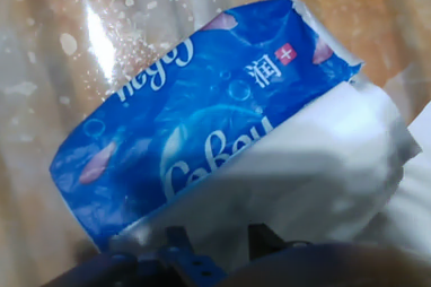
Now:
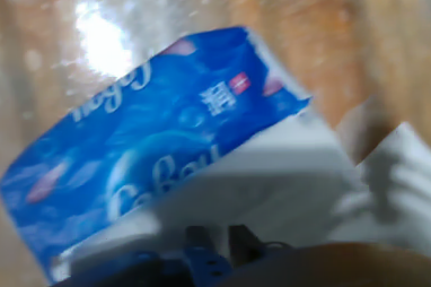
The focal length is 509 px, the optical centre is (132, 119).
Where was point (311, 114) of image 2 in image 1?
[364, 80]
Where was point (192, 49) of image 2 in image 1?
[235, 22]
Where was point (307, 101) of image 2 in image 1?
[358, 66]
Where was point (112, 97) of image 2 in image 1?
[156, 75]
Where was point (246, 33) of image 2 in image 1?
[291, 2]
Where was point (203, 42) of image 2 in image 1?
[246, 15]
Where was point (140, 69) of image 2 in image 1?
[182, 45]
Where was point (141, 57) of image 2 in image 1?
[177, 36]
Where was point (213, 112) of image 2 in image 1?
[262, 84]
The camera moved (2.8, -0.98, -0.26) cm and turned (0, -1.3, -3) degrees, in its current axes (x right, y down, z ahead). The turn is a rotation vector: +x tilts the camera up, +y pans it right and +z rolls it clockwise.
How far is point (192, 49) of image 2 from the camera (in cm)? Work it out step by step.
In image 1: (235, 22)
Lens distortion: small
With the camera's turn undone = (235, 22) rotated by (0, 1.3, 3) degrees = (252, 27)
Shift in x = 252 − 192 = 60 px
Pixels from centre = 252 − 132 = 120 px
Depth = (focal length × move right − pixels from centre × move ahead) / shift = (509 × 2.8 − 120 × (-0.26)) / 60 = (1425.2 − (-31.2)) / 60 = 1456.4 / 60 = 24.3 cm
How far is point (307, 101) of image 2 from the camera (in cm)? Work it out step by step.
In image 1: (358, 66)
Lens distortion: small
With the camera's turn undone = (358, 66) rotated by (0, 1.3, 3) degrees = (374, 78)
Shift in x = 374 − 307 = 67 px
Pixels from centre = 374 − 132 = 242 px
Depth = (focal length × move right − pixels from centre × move ahead) / shift = (509 × 2.8 − 242 × (-0.26)) / 67 = (1425.2 − (-62.92)) / 67 = 1488.12 / 67 = 22.2 cm
